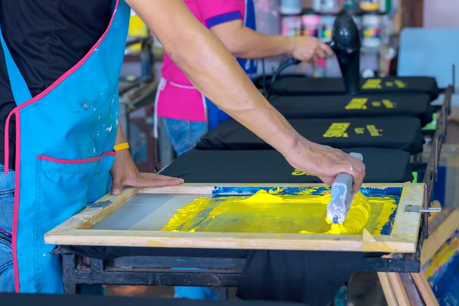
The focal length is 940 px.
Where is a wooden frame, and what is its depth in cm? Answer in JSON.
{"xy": [237, 241], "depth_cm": 150.7}
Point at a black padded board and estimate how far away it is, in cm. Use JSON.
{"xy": [277, 166], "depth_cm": 209.8}
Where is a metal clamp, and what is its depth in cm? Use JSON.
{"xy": [419, 209], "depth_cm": 163.7}
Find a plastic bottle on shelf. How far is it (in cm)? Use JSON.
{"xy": [371, 30], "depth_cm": 414.5}
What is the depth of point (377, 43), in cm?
415.1
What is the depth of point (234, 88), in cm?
159.1
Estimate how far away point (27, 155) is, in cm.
163.9
